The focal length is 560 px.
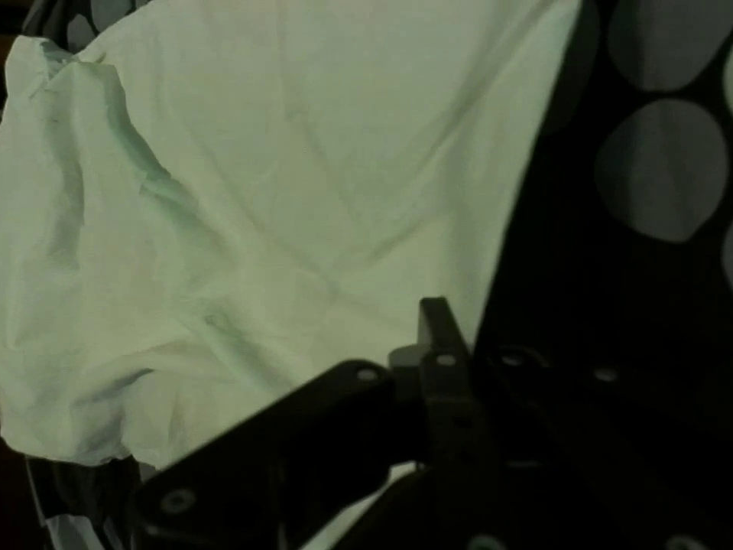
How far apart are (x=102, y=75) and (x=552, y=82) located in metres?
0.409

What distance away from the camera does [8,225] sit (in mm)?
573

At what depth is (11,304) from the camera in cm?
56.7

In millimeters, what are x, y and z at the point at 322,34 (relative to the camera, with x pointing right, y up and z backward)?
(-20, 105, -245)

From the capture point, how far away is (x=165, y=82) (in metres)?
0.388

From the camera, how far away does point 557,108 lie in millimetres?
177

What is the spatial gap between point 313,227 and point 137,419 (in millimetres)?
344

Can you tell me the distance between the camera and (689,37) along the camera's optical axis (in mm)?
146

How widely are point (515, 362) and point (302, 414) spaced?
52 mm

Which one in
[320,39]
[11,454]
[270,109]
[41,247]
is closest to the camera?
[320,39]

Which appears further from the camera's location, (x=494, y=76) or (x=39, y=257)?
(x=39, y=257)

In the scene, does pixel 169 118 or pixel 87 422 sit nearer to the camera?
pixel 169 118

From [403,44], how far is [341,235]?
86mm

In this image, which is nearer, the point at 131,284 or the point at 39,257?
the point at 131,284

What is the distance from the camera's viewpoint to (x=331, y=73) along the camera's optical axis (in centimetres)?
24.4

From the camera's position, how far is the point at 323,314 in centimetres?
27.5

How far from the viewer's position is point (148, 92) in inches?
15.91

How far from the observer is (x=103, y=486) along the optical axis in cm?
61.0

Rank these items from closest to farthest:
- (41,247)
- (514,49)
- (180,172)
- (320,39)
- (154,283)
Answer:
1. (514,49)
2. (320,39)
3. (180,172)
4. (154,283)
5. (41,247)

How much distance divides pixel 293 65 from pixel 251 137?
0.056m

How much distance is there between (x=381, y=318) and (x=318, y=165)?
8.0 centimetres

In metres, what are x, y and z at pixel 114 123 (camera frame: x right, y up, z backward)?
(-0.191, 0.115, -0.417)

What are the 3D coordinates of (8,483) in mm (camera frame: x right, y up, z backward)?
(-501, -291, -762)
